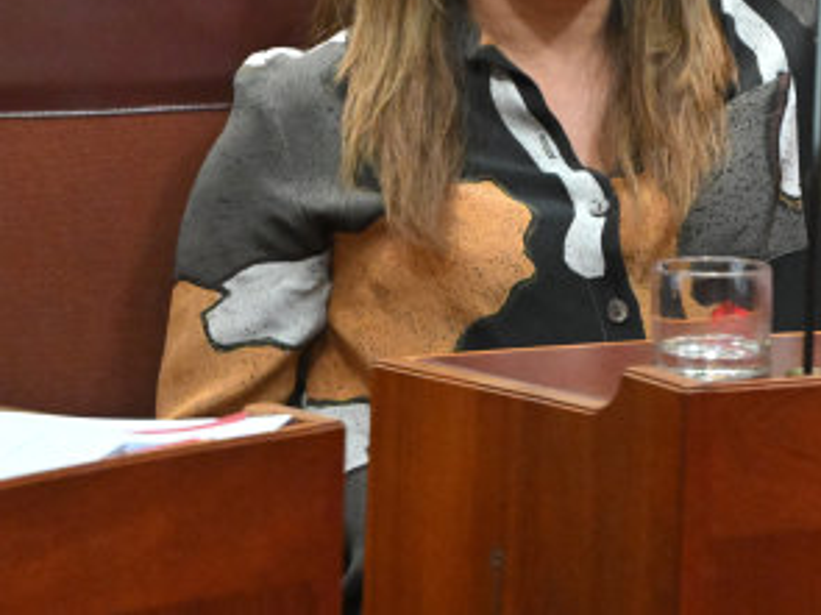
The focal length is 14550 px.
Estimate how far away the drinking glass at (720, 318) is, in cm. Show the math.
Edges: (712, 257), (712, 380)
Actual size ≈ 8.3 cm
Size in the image = 380 - 257 = 123 px
Distance = focal length × actual size / size in the image = 14550 × 8.3 / 123 = 981.8 cm
